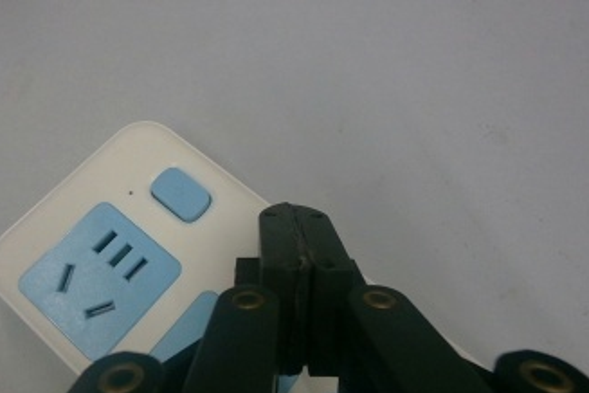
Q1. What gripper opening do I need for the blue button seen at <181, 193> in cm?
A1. Around 1.1 cm across.

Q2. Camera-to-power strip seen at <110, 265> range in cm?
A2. The camera is 11.0 cm from the power strip seen at <110, 265>.

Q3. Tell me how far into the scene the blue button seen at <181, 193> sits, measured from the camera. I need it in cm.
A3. 11.7 cm from the camera.

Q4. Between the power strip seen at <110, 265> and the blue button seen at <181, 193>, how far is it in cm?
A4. approx 2.9 cm

